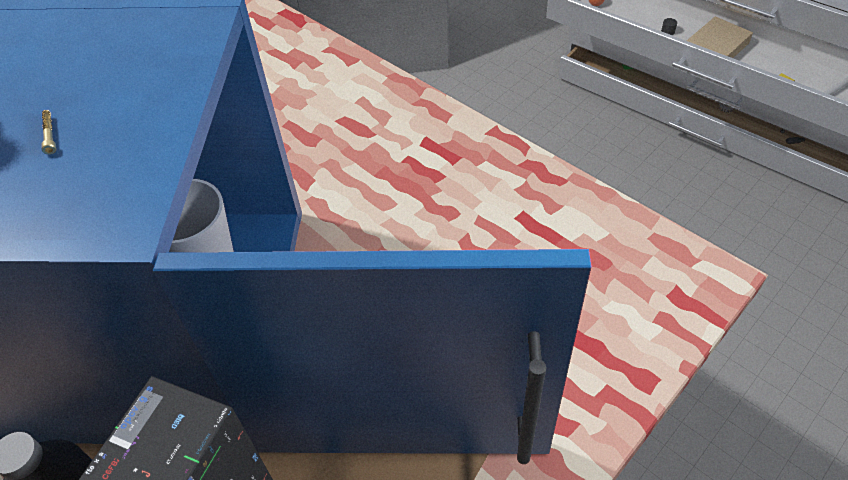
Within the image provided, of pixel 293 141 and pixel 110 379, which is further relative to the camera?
pixel 293 141

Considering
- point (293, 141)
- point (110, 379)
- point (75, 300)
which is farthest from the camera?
point (293, 141)

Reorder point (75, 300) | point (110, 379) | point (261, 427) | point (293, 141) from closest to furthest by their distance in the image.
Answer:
point (75, 300) < point (110, 379) < point (261, 427) < point (293, 141)

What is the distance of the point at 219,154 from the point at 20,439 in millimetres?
343

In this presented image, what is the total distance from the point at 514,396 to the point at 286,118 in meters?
0.542

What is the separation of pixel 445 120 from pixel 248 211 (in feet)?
0.923

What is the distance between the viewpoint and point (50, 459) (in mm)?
533

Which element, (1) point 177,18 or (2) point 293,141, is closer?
(1) point 177,18

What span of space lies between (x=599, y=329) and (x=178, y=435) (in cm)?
43.6

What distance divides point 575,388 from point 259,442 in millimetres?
299

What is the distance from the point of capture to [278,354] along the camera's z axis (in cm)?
53.0

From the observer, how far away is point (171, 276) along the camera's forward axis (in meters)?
0.456

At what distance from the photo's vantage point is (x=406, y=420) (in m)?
0.613

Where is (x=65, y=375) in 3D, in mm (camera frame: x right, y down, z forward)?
(-284, 107, 582)

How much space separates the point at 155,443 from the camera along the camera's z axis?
464mm

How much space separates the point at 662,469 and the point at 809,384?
0.344 meters

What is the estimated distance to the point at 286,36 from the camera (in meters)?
1.074

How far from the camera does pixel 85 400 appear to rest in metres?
0.617

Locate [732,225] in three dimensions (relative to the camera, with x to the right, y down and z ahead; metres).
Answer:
(0.683, -0.032, 1.626)

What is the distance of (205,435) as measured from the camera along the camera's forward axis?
0.466m

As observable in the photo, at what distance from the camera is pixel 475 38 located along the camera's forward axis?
2.085 metres

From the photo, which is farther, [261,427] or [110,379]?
[261,427]

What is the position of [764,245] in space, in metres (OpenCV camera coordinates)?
(0.737, 0.012, 1.588)
